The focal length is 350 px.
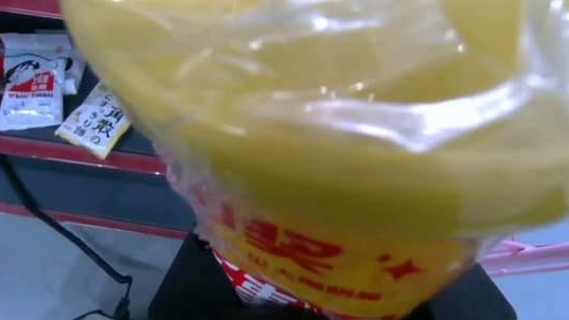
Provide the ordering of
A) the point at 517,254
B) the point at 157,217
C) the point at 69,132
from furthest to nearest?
the point at 157,217
the point at 69,132
the point at 517,254

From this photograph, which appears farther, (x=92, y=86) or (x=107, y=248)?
(x=107, y=248)

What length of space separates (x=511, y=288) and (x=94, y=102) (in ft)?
4.411

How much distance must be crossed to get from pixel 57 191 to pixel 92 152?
0.513 m

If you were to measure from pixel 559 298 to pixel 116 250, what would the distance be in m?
1.450

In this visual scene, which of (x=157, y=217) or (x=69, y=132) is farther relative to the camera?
(x=157, y=217)

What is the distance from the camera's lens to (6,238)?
3.572 feet

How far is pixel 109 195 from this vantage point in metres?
1.081

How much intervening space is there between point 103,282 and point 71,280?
9.7cm

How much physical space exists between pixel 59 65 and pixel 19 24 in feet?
0.693

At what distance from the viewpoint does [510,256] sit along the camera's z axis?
1.447 feet

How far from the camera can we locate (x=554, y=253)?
1.324ft

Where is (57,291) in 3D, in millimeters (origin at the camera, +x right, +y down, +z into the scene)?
(-682, 397, 1039)

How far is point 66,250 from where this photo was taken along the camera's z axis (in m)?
1.083

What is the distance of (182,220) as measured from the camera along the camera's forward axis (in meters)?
1.060

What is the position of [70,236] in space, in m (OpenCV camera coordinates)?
(-0.672, 0.242, 1.086)

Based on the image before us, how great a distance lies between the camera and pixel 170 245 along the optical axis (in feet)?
3.672

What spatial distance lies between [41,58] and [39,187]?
0.515 m

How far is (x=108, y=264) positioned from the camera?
108.0 cm

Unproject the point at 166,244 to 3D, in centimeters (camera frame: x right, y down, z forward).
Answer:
(-38.0, 27.3, 112.0)

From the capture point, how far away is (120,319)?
1.001 meters

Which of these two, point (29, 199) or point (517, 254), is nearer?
point (517, 254)

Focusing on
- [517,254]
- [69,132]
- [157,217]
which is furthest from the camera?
[157,217]
